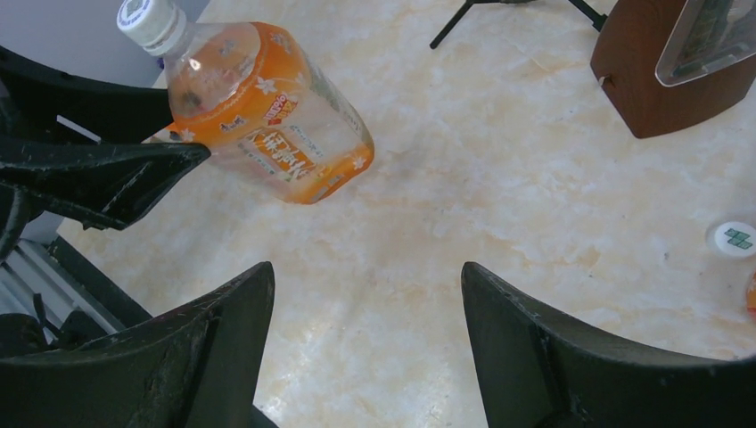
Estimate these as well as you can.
If the cap at pixel <731, 240> tows the bottle at pixel <258, 106> behind it, which way is the pair heading in the image, left or right? right
Panning which way, left or right, would be sensible if you want the bottle at pixel <258, 106> centred in the shot? left
